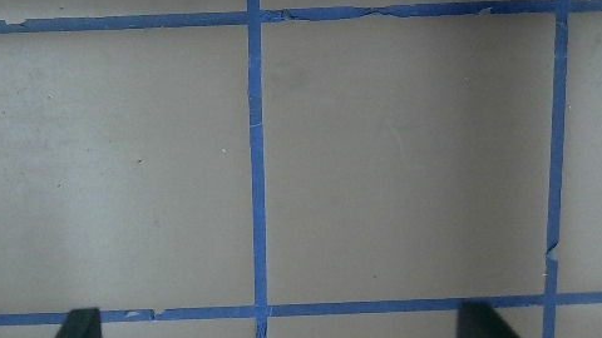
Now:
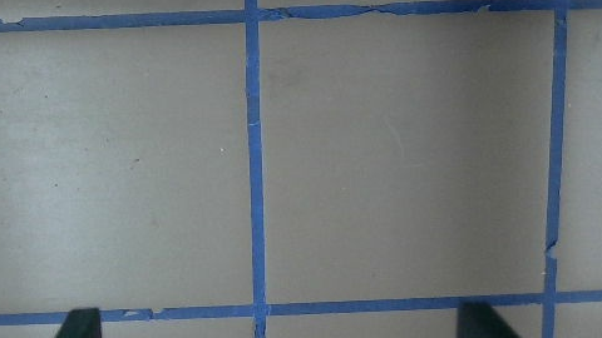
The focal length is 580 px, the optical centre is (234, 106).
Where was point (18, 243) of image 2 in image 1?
[20, 243]
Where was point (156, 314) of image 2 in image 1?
[157, 315]
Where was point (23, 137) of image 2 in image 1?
[25, 137]
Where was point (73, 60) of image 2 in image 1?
[76, 61]
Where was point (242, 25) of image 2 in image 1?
[245, 27]
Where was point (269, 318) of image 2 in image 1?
[270, 319]
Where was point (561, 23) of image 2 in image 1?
[562, 25]
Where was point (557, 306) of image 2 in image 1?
[558, 307]
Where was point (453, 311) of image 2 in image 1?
[453, 312]
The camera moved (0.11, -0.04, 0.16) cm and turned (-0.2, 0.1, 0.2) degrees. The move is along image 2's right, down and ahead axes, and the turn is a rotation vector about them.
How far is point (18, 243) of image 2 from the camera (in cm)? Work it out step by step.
Same point in image 1: (20, 243)
Lens distortion: small
Without the rotation = (20, 243) rotated by (0.2, -0.1, -0.2) degrees = (20, 242)
Disparity in x = 20 − 18 = 2 px, too small to triangulate
Depth ≈ 47.1 cm
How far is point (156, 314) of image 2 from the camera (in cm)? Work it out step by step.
Same point in image 1: (157, 315)
Lens distortion: small
Without the rotation = (157, 315) rotated by (0.2, -0.1, -0.2) degrees = (157, 313)
Disparity in x = 157 − 156 = 1 px, too small to triangulate
Depth ≈ 48.0 cm
